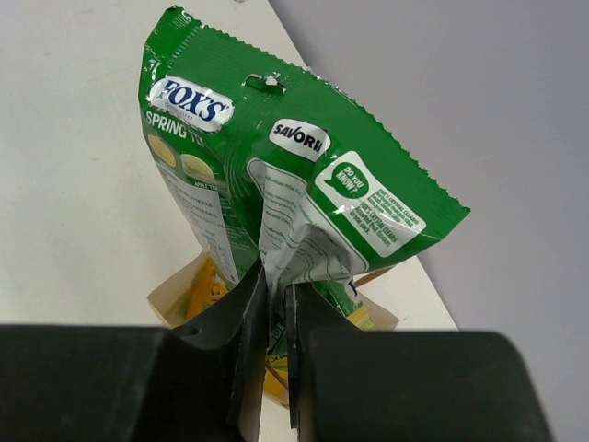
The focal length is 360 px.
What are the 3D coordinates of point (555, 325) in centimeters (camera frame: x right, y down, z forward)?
(28.4, 10.8, 38.8)

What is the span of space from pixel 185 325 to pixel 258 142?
0.059 meters

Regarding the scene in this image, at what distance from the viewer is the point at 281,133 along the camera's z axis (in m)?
0.108

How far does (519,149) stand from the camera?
35.3 cm

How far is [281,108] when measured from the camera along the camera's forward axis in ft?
0.373

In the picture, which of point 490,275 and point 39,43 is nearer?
point 490,275

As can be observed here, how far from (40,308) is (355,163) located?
1.332 ft

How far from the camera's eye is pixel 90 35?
498mm

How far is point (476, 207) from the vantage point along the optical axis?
422 millimetres

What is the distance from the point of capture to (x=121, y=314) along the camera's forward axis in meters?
0.392

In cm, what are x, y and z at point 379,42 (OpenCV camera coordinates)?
(10.8, -23.3, 45.4)

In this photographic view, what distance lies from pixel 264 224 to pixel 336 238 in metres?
0.031

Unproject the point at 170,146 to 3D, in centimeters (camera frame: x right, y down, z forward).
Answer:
(-4.7, -3.0, 13.6)

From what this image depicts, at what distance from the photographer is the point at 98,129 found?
1.495ft

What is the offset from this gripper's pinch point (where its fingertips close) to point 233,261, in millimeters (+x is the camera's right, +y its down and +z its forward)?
(-20, -1, 4)

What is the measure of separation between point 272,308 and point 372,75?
17.70 inches

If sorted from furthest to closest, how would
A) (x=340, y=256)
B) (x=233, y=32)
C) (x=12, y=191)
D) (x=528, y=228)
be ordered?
(x=233, y=32), (x=12, y=191), (x=528, y=228), (x=340, y=256)

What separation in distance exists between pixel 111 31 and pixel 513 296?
0.640 metres

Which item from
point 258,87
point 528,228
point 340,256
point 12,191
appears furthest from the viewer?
point 12,191

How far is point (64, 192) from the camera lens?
1.371ft

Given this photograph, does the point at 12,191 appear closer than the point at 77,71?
Yes

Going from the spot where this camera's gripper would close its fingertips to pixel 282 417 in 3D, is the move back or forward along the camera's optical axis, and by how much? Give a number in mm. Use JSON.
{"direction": "forward", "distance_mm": 254}

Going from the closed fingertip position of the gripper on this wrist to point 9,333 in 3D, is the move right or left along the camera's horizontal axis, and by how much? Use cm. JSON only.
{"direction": "left", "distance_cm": 2.1}

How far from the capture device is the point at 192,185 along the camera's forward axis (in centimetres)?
14.1

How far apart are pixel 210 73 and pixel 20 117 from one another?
1.429 ft

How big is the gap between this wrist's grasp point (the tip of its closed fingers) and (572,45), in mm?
312

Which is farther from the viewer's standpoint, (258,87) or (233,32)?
(233,32)
